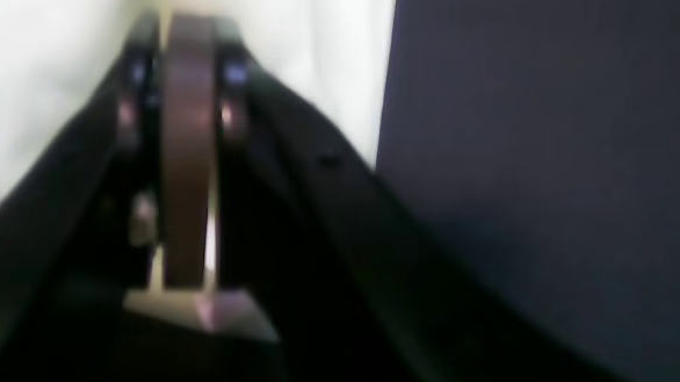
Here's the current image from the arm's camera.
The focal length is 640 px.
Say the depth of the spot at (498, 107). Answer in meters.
0.183 m or so.
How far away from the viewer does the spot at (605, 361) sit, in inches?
The depth is 7.5 in.
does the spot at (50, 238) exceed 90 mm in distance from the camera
No.
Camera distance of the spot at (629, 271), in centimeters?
18.5 cm from the camera.
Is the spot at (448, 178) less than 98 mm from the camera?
No.
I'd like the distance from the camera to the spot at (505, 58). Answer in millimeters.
Its depth is about 181 mm.
